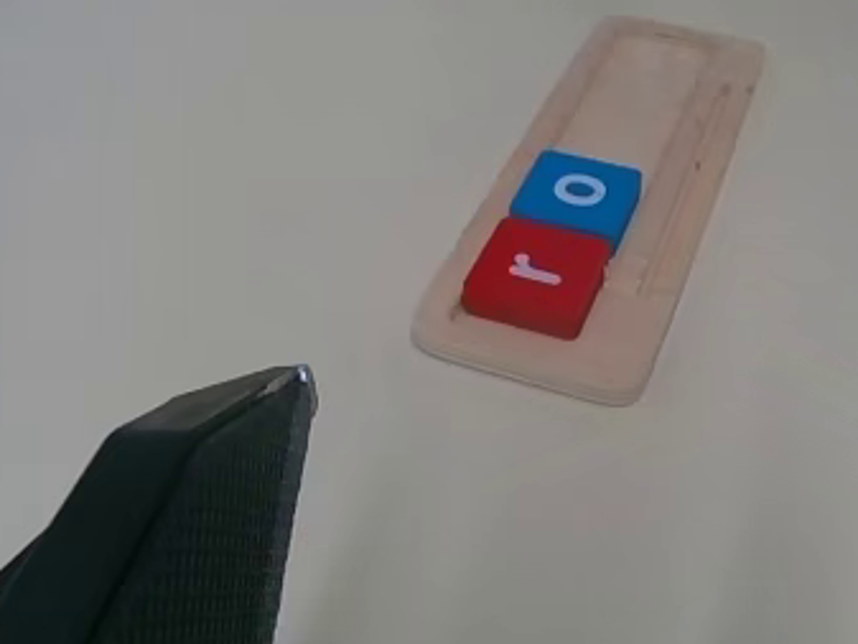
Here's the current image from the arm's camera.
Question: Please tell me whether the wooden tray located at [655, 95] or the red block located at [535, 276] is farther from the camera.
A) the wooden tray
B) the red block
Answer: A

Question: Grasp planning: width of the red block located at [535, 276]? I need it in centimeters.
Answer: 2.7 centimetres.

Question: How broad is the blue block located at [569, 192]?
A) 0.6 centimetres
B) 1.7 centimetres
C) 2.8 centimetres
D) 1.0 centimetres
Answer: C

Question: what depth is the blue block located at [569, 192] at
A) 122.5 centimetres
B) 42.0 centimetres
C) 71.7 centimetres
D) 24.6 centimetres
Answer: D

